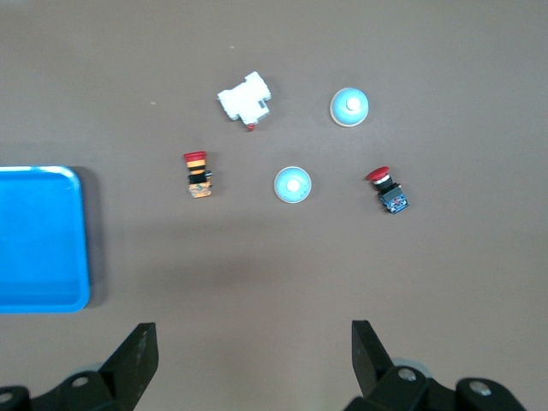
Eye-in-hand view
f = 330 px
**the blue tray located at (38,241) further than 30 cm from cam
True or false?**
True.

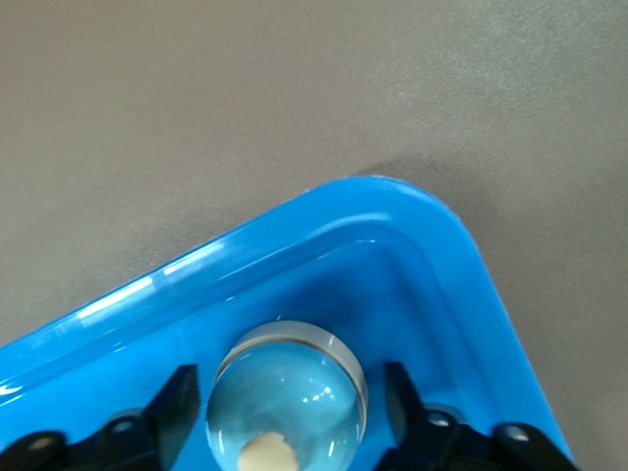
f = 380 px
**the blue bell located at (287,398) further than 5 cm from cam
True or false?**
True.

